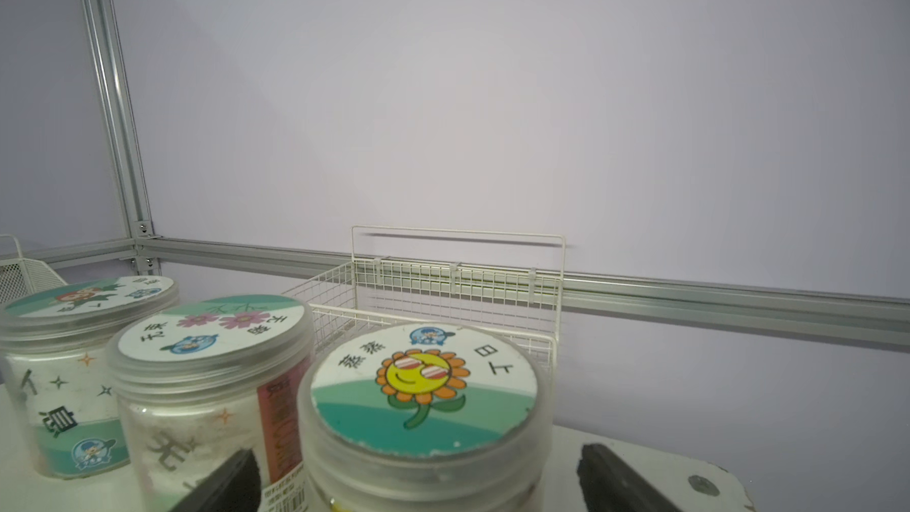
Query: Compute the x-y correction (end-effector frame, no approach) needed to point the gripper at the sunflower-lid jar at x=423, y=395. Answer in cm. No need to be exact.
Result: 0 centimetres right and 1 centimetre up
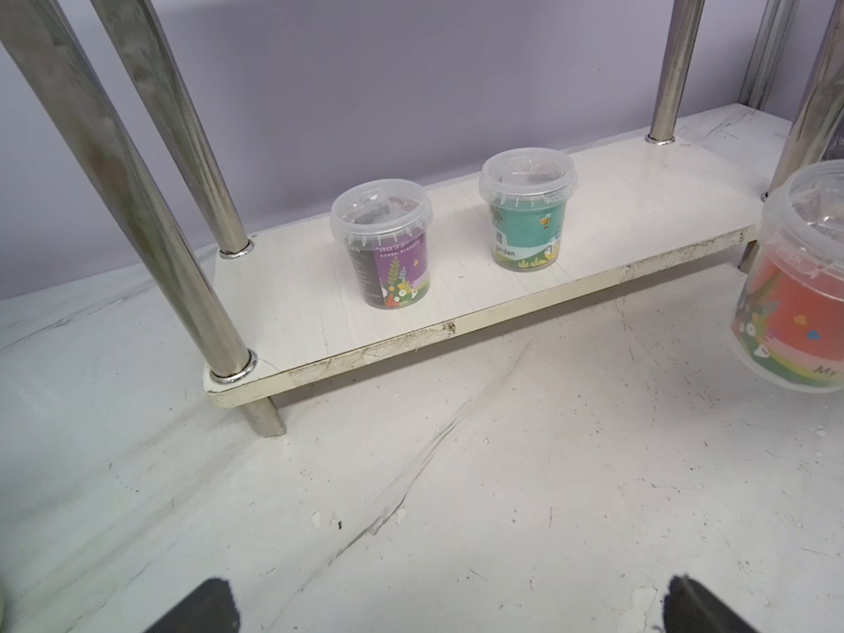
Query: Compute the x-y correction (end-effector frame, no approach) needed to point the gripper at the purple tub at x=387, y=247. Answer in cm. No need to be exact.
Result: 4 centimetres left and 2 centimetres up
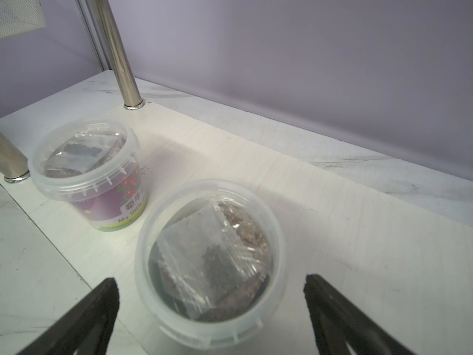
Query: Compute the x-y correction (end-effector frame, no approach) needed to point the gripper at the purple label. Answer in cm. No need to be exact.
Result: 7 centimetres left and 1 centimetre up
